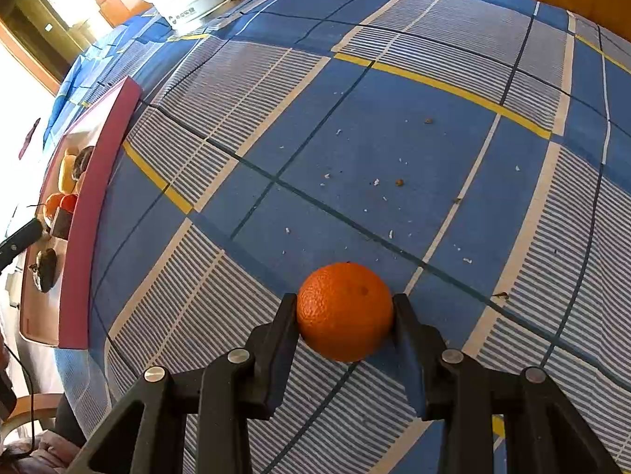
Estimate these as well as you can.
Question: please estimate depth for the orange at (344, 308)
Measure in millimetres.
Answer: 98 mm

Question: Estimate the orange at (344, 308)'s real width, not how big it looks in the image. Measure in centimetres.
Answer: 3.6 cm

